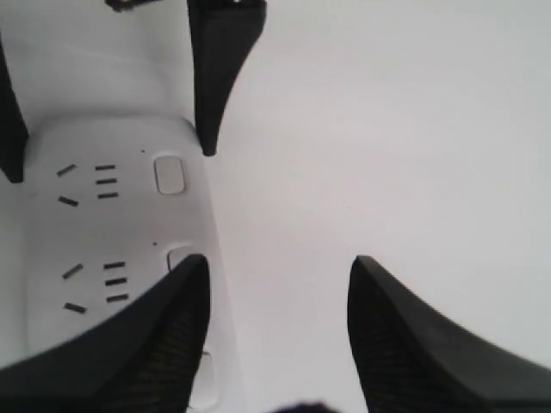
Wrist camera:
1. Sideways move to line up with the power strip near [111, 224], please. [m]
Left 0.064 metres.
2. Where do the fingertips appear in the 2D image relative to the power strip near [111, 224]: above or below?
Below.
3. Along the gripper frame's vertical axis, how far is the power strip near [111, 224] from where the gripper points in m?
Up 0.003 metres.
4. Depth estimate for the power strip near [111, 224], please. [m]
0.164 metres.
